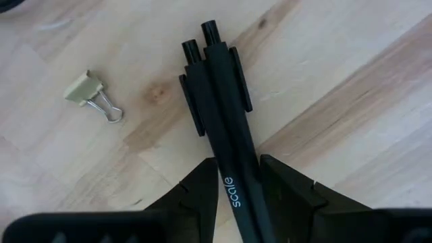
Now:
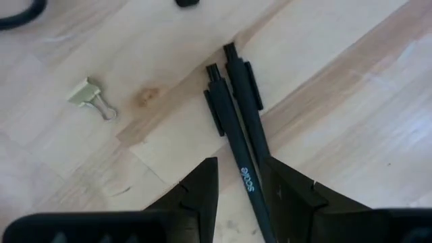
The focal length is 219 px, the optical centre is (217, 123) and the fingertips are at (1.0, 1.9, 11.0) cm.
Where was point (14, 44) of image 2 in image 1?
[9, 33]
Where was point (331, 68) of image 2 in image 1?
[394, 50]
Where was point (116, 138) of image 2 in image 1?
[123, 142]
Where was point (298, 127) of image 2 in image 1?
[344, 129]
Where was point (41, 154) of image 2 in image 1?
[43, 159]
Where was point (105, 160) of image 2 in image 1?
[112, 167]
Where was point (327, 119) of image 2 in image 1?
[385, 118]
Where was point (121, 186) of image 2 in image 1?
[130, 198]
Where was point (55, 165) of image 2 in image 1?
[58, 172]
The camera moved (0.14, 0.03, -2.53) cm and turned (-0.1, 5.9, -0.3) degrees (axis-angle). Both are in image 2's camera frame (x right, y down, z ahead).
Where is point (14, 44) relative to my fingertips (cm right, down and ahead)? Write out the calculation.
Match in image 1: (9, 33)
Lens distortion: small
With the camera's turn undone = (9, 33) rotated by (0.1, -5.9, 0.3) degrees = (-38, 21)
Shift in x = -38 - 14 = -52 px
Pixels from centre = -38 - 217 = -255 px
Depth = (focal length × move right - pixels from centre × move ahead) / shift = (219 × 0.14 - (-255) × (-2.53)) / (-52) = (30.66 - 645.15) / (-52) = -614.49 / (-52) = 11.8 cm
Right of the camera ≈ -11.1 cm
Down from the camera ≈ -4.3 cm
Offset = (right, down, depth) - fingertips = (-11.1, -4.3, 11.8) - (1.0, 1.9, 11.0) = (-12.1, -6.2, 0.8) cm
Between the fingers? no
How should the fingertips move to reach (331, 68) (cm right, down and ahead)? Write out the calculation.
Match in image 1: (394, 50)
Lens distortion: small
With the camera's turn undone = (394, 50) rotated by (0.1, -5.9, 0.3) degrees = (360, 56)
Shift in x = 360 - 331 = 29 px
Pixels from centre = 360 - 217 = 143 px
Depth = (focal length × move right - pixels from centre × move ahead) / shift = (219 × 0.14 - 143 × (-2.53)) / 29 = (30.66 - (-361.79)) / 29 = 392.45 / 29 = 13.5 cm
Right of the camera = (x - centre x) × depth / focal length = (331 - 217) × 13.5 / 219 = 7.0 cm
Down from the camera = (y - centre y) × depth / focal length = (68 - 123) × 13.5 / 219 = -3.4 cm
Offset = (right, down, depth) - fingertips = (7.0, -3.4, 13.5) - (1.0, 1.9, 11.0) = (6.0, -5.3, 2.5) cm
Between the fingers? no
